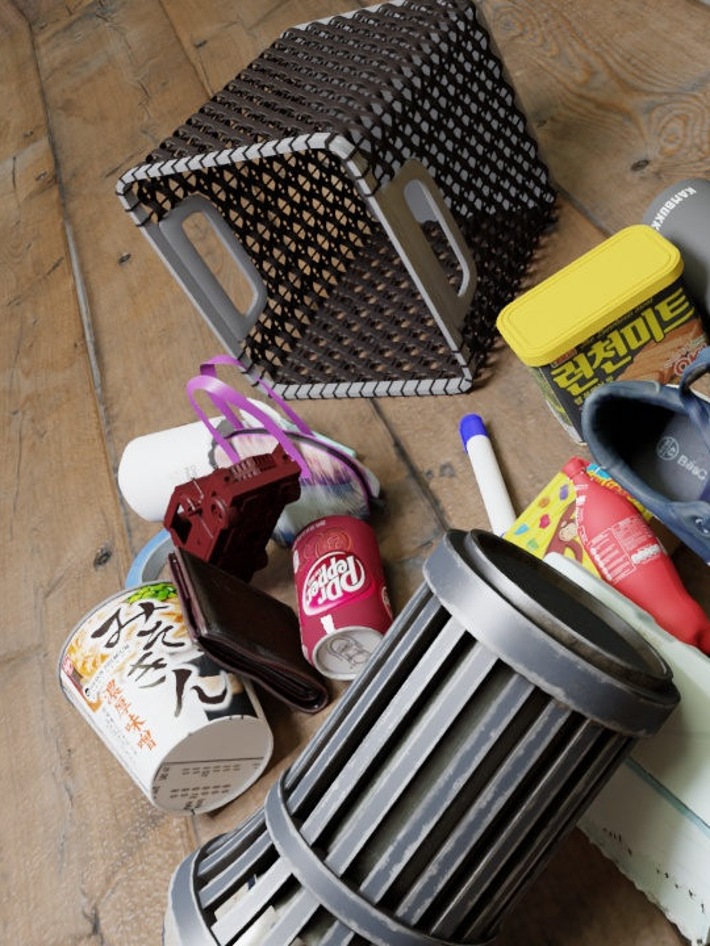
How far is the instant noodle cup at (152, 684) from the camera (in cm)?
81.8
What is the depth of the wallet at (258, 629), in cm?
82.7
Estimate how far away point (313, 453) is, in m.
0.88
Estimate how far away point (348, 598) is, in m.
0.82
